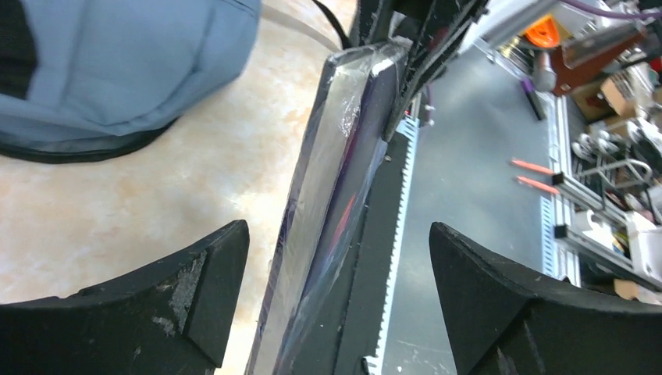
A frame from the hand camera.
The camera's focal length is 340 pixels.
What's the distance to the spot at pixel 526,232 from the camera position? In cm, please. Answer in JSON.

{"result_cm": 64.9}

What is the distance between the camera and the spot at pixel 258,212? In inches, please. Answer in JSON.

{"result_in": 15.8}

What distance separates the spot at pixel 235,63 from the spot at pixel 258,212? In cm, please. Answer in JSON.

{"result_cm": 17.4}

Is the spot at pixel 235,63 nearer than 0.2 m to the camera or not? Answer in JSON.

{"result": false}

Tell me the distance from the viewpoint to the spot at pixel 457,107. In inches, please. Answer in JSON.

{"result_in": 25.6}

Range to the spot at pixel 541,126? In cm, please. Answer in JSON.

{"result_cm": 80.0}

